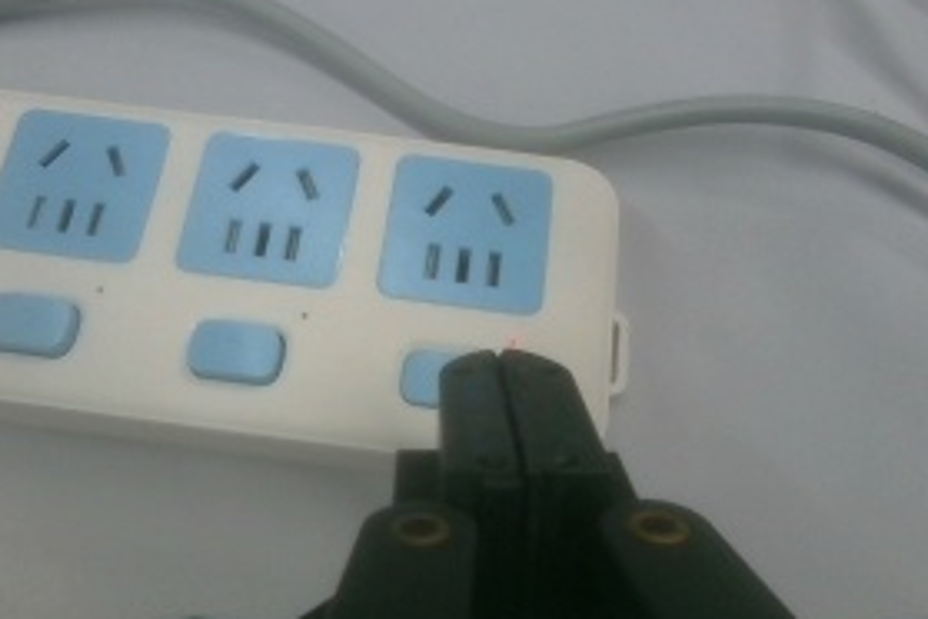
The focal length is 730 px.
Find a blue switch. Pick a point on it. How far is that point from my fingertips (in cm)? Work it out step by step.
Where the fingertips would meet: pixel (491, 404), depth ~ 11.2 cm
Blue switch: pixel (28, 321), depth ~ 14.3 cm
Ahead = object depth - fingertip depth = 14.3 - 11.2 = 3.1 cm
Right of the fingertips ~ -9.0 cm
Down from the fingertips ~ -1.5 cm
Straight-line distance = sqrt(ahead**2 + right**2 + down**2) = sqrt(3.1**2 + (-9.0)**2 + (-1.5)**2) = 9.6 cm
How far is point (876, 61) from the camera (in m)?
0.210
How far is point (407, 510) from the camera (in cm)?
7.7
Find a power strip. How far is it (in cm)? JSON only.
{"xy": [138, 271], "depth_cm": 14.9}
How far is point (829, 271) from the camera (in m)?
0.189
